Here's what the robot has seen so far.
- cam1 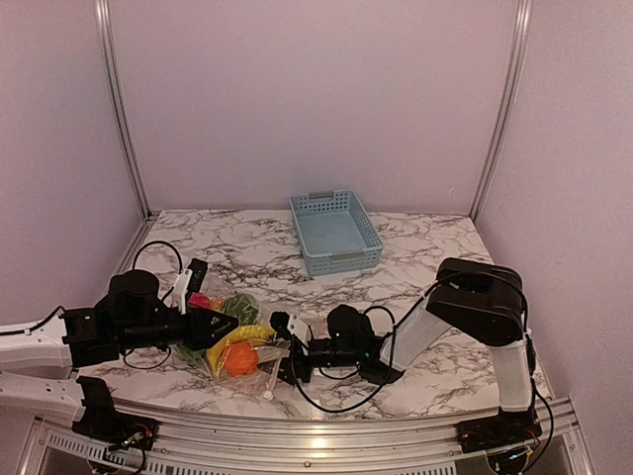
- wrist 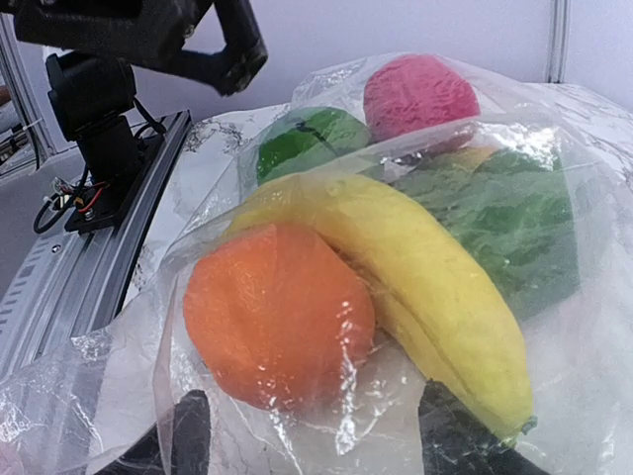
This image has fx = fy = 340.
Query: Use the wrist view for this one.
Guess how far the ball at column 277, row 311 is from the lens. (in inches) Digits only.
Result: 4.4
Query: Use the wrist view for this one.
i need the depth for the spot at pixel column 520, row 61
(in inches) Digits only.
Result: 20.7
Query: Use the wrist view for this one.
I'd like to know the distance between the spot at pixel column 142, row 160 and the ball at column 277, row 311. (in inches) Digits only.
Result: 12.4
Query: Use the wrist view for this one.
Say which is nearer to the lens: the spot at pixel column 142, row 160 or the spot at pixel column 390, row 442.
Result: spot at pixel column 390, row 442
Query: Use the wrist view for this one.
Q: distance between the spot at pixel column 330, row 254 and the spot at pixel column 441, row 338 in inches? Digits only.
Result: 2.0
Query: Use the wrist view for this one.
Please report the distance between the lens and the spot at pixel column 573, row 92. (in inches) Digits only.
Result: 17.0
